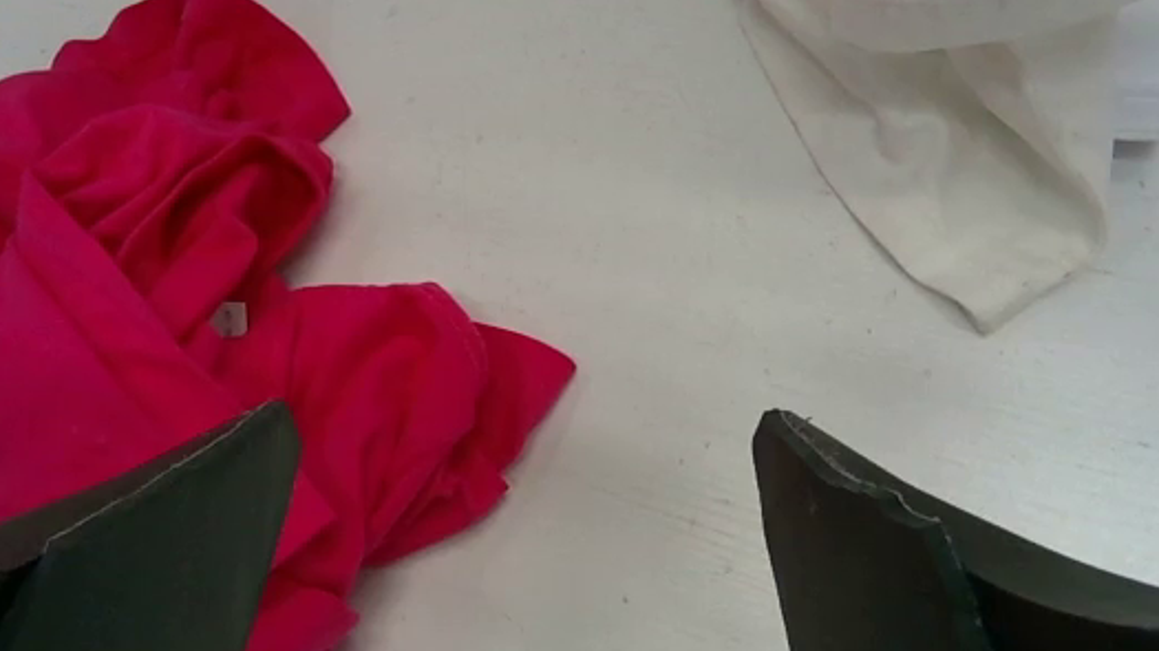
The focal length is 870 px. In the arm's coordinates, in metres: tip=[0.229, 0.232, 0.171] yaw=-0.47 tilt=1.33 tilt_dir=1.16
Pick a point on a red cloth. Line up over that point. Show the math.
Red cloth: at (80, 212)
Going straight down, the gripper lands at: (644, 576)
Gap right in the picture ≈ -0.175 m
Gap up in the picture ≈ 0.110 m
Picture right, in the arm's axes = (cos(yaw), sin(yaw)) = (cos(-0.47), sin(-0.47)) = (0.892, -0.453)
Picture up, in the arm's axes = (-sin(yaw), cos(yaw)) = (0.453, 0.892)
Move = gap right · picture right + gap up · picture up = -0.175 · (0.892, -0.453) + 0.110 · (0.453, 0.892) = (-0.106, 0.177) m
Target = tip + move = (0.229, 0.232) + (-0.106, 0.177) = (0.123, 0.409) m
Distance to move = √((-0.106)² + 0.177²) = 0.206 m
Lined up already (within 0.02 m)? 0.206 ≥ 0.02, so no
